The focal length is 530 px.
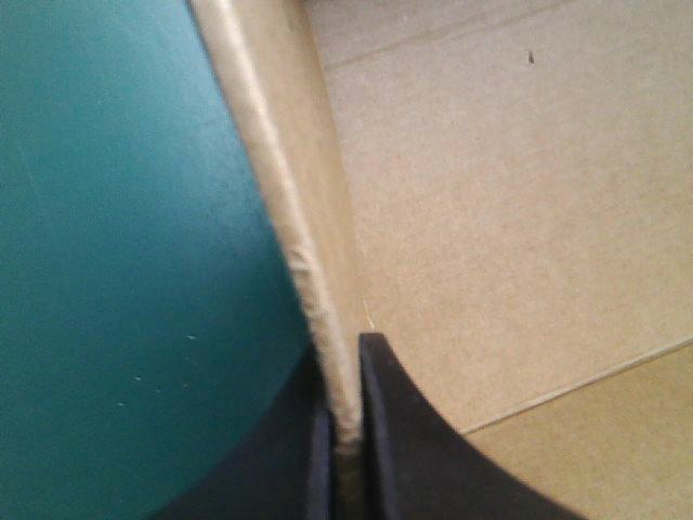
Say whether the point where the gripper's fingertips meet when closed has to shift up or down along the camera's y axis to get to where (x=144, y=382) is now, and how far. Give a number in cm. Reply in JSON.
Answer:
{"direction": "down", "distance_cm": 3.7}

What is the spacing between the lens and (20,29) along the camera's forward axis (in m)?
0.248

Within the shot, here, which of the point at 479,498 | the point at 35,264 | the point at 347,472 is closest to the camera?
the point at 479,498

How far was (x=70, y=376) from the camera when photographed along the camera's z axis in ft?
0.806

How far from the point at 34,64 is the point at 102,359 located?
0.139 meters

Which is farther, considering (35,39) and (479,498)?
(35,39)

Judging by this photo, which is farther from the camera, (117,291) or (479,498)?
(117,291)

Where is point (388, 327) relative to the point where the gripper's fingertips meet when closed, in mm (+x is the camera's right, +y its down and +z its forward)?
(19, 10, 116)

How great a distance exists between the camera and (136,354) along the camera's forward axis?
0.248 meters

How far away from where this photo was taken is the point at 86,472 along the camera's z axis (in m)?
0.245

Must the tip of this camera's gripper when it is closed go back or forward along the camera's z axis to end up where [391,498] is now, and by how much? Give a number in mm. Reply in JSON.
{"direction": "back", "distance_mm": 58}

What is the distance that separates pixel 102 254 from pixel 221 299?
5.8 cm

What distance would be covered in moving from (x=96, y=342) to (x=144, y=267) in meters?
0.040

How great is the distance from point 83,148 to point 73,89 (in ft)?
0.092

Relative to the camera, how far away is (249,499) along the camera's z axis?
62 mm

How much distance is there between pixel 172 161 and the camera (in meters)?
0.252

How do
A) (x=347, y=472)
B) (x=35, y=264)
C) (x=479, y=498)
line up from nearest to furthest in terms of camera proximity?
(x=479, y=498)
(x=347, y=472)
(x=35, y=264)

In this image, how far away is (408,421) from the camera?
0.081 meters

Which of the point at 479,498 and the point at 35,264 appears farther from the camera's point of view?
the point at 35,264

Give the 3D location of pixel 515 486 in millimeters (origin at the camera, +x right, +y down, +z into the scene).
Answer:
(20, 30, 63)

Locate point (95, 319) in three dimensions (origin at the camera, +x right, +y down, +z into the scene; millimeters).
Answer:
(-113, 39, 247)

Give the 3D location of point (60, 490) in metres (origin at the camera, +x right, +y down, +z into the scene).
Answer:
(-0.127, 0.116, 0.244)

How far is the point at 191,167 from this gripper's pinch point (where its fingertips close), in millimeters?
164

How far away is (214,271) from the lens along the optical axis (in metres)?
0.252

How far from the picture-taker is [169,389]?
0.250m

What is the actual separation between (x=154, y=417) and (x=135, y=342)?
3.6 cm

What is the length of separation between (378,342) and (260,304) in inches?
5.97
